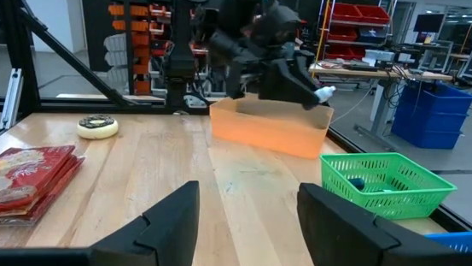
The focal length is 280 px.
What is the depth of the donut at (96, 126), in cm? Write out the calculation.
Actual size: about 8.1 cm
Edges: (78, 127), (118, 127)
Size in the image = 118 - 78 = 40 px
Distance = focal length * actual size / size in the image = 280 * 8.1 / 40 = 56.7 cm
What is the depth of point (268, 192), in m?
0.447
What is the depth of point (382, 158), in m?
0.467
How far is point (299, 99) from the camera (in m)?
0.379
